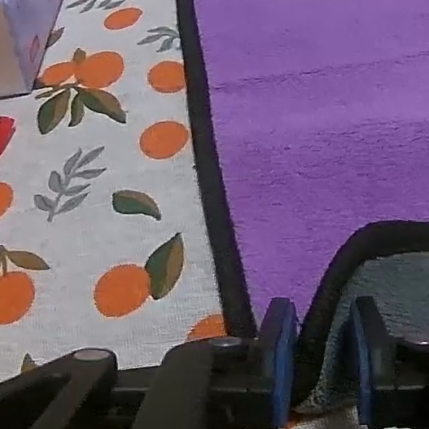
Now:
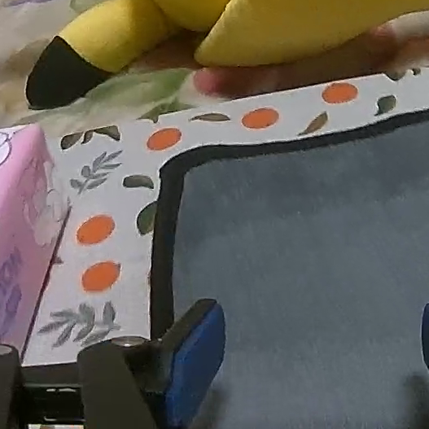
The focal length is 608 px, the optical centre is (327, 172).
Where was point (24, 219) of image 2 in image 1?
out of view
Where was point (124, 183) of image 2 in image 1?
out of view
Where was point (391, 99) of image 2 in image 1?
out of view
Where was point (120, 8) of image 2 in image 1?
out of view
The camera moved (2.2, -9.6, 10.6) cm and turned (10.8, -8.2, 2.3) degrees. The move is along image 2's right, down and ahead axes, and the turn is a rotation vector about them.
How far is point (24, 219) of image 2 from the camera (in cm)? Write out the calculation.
In image 1: out of view, so can't triangulate
Depth by eye ≈ 24.2 cm
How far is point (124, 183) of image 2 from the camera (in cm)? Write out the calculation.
In image 1: out of view, so can't triangulate
Depth by eye ≈ 31.6 cm
